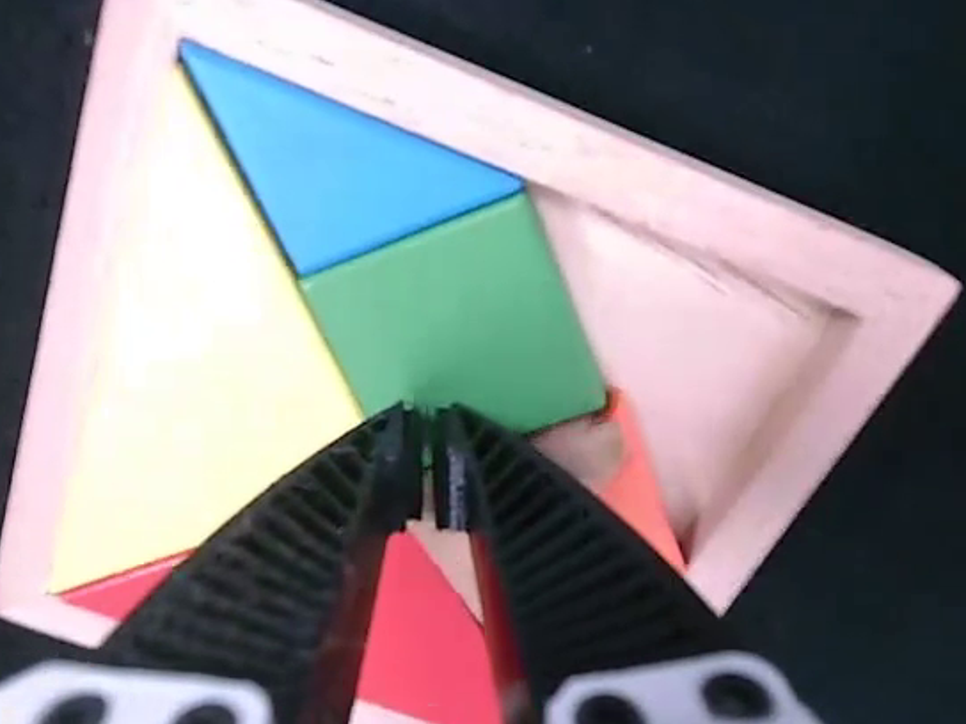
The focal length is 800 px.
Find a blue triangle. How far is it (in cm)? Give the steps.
Pixel: (345, 185)
Edge pixels: (290, 260), (353, 111)
Size in the image = sqrt((353 - 290)**2 + (260 - 111)**2) = 162 px
Physical size ~ 2.4 cm
Distance from the camera = focal length * physical size / size in the image = 800 * 2.4 / 162 = 11.9 cm
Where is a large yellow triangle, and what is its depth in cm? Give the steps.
Pixel: (219, 391)
Edge pixels: (100, 326), (336, 367)
Size in the image = sqrt((336 - 100)**2 + (367 - 326)**2) = 240 px
Physical size ~ 3.8 cm
Distance from the camera = focal length * physical size / size in the image = 800 * 3.8 / 240 = 12.7 cm
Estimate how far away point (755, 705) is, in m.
0.08
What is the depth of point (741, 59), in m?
0.12
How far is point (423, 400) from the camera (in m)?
0.13
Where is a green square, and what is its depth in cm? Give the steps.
Pixel: (451, 314)
Edge pixels: (350, 384), (569, 296)
Size in the image = sqrt((569 - 350)**2 + (384 - 296)**2) = 236 px
Physical size ~ 3.7 cm
Distance from the camera = focal length * physical size / size in the image = 800 * 3.7 / 236 = 12.5 cm
